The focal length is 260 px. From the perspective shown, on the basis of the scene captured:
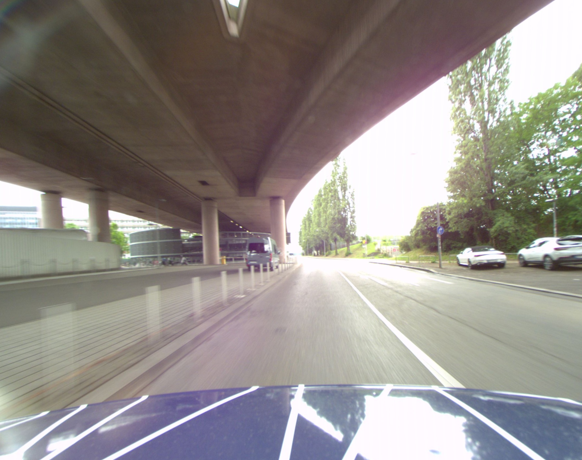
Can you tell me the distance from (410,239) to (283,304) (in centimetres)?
3055

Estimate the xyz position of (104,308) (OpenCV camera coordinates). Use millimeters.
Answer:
(-5265, 2233, 7462)

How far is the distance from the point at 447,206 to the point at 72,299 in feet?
93.3

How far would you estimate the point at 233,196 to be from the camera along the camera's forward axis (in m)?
35.2

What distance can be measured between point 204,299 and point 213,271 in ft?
39.5

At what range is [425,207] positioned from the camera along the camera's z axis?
29.6m

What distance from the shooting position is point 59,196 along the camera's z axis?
3003cm

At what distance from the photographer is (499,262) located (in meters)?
14.7

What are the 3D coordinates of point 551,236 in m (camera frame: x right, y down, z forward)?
(22.54, 0.56, 21.60)

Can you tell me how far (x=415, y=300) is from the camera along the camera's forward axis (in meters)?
8.23

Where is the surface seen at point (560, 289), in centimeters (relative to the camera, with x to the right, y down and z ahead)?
(974, 213, 882)

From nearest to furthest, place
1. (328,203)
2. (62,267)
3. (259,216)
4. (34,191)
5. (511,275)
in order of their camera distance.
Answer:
1. (511,275)
2. (62,267)
3. (34,191)
4. (259,216)
5. (328,203)

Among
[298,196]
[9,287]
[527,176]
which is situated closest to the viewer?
[9,287]

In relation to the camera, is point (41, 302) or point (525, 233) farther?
point (525, 233)

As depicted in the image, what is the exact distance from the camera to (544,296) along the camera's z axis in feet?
26.9

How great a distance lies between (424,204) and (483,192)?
7.68 meters

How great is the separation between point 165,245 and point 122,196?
17.4 metres

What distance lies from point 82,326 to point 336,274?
14.4 meters

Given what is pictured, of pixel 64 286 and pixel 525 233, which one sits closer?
pixel 64 286

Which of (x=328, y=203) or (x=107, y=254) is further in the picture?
(x=328, y=203)

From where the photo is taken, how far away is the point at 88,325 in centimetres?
584

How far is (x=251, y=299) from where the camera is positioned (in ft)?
27.9

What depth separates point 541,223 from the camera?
78.2 ft
